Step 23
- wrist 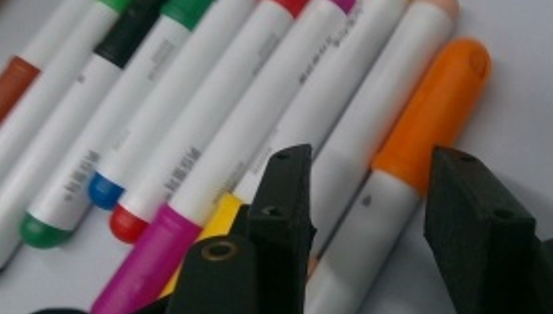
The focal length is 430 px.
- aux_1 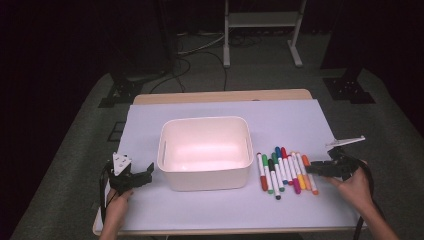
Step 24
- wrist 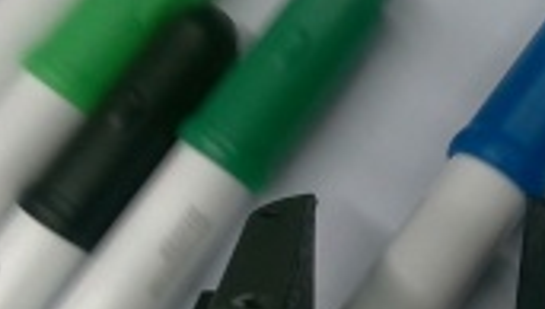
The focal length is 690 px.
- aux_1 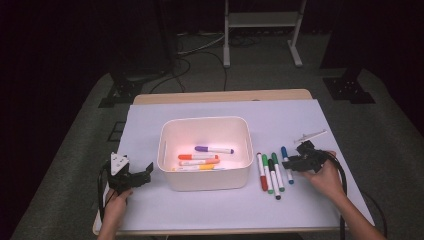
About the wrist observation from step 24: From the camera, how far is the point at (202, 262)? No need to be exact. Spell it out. twelve centimetres
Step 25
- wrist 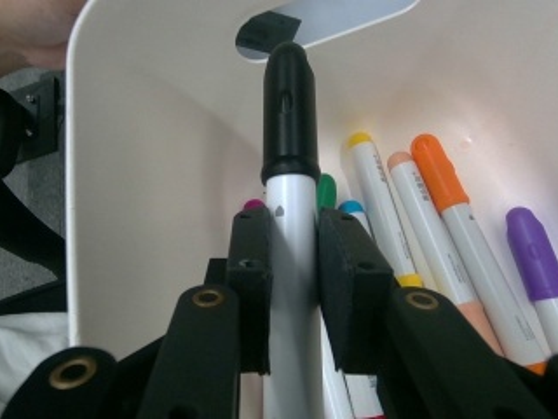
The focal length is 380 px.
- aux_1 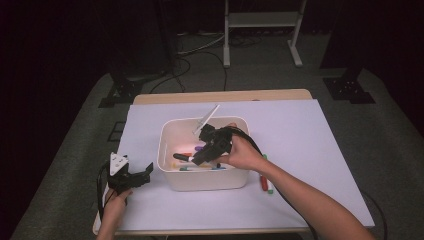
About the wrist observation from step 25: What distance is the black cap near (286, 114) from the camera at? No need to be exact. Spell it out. eleven centimetres
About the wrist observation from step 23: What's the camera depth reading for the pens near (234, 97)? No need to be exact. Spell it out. fourteen centimetres
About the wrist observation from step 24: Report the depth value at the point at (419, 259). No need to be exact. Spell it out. ten centimetres
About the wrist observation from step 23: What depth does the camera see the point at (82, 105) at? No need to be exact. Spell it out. sixteen centimetres
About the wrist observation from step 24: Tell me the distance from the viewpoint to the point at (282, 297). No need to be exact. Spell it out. seven centimetres
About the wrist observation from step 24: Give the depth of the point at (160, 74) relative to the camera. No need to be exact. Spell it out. twelve centimetres
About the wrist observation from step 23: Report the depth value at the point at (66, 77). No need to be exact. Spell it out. seventeen centimetres
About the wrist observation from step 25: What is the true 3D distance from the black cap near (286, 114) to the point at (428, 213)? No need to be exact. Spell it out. thirteen centimetres
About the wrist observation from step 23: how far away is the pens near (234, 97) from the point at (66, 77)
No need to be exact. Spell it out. seven centimetres
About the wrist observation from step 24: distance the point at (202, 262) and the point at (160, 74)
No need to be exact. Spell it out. three centimetres
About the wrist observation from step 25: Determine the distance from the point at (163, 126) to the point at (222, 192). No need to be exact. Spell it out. six centimetres
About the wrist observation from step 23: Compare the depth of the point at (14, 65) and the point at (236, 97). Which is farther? the point at (14, 65)
